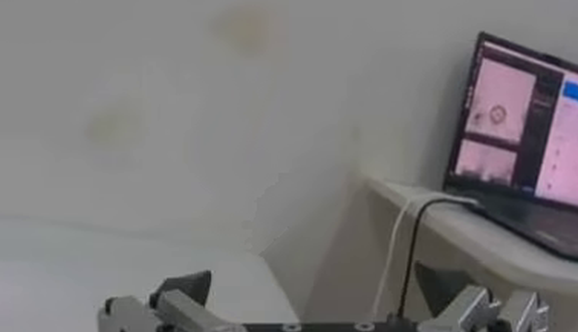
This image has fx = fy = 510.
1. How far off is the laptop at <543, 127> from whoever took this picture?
around 855 mm
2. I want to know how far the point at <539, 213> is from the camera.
around 783 mm
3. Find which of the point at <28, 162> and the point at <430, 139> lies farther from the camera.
the point at <430, 139>
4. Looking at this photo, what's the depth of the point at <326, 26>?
around 751 mm
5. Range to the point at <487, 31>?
around 836 mm
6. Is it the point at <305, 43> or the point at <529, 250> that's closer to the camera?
the point at <529, 250>
